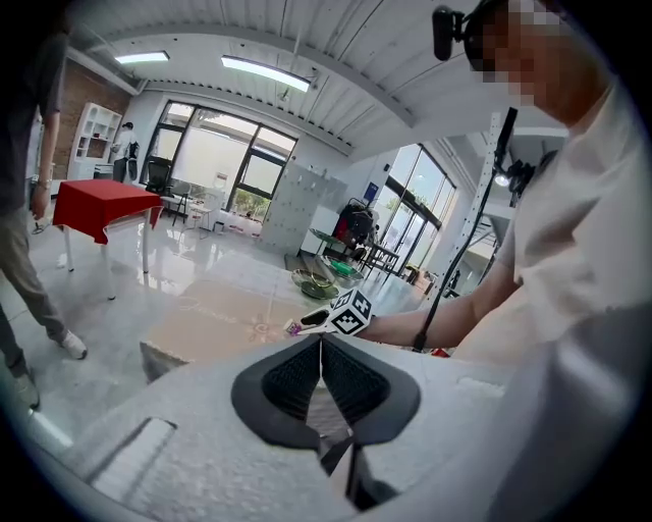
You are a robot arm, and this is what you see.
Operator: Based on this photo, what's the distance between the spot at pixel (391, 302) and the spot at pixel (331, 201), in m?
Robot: I get 2.475 m.
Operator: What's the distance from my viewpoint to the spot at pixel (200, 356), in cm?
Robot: 23.6 cm, roughly.
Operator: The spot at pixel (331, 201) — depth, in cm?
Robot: Close to 327.9 cm.
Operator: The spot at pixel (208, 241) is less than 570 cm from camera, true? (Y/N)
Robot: Y
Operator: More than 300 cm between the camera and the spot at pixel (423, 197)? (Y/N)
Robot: Y
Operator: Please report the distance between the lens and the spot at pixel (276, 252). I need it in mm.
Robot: It's 3257 mm away.
